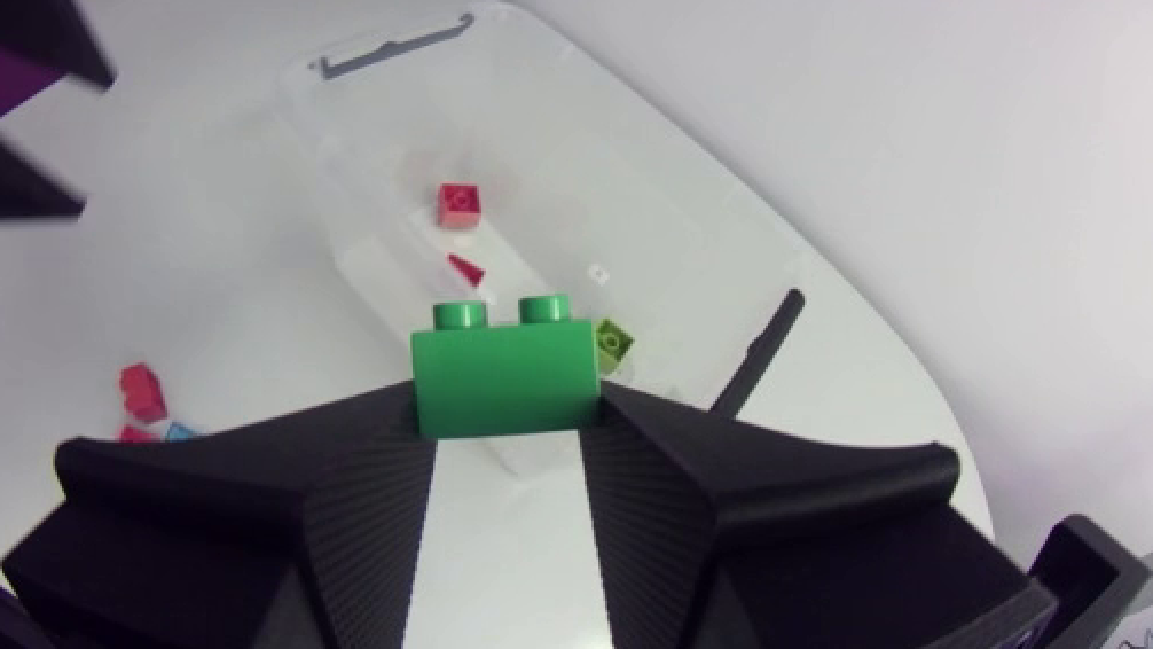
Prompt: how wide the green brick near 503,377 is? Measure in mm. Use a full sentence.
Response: In reality, the green brick near 503,377 is 19 millimetres wide.

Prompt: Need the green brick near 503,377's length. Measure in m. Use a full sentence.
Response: In the real world, the longest dimension of the green brick near 503,377 is about 0.032 metres.

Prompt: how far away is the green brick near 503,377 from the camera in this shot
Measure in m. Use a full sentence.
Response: From the viewpoint of this photo, the green brick near 503,377 is 0.091 metres away.

